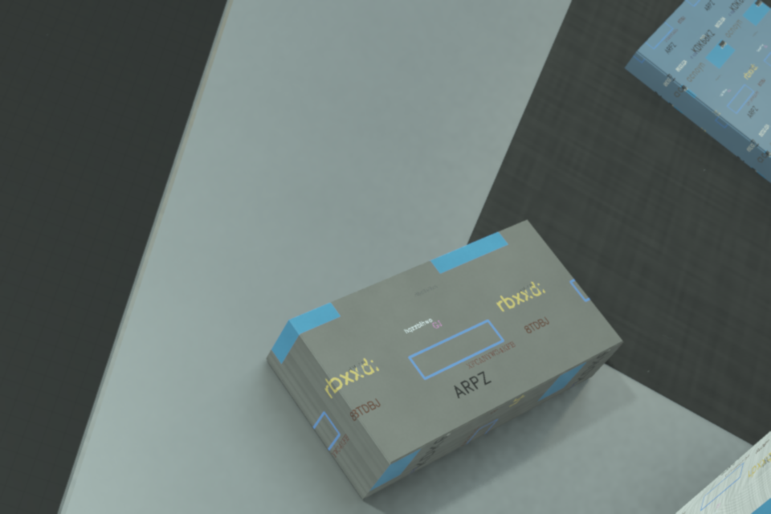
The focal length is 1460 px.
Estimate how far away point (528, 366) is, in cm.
74.0
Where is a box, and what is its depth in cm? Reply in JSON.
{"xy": [440, 354], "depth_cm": 72.3}
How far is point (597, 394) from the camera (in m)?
0.798
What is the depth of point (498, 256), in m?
0.777
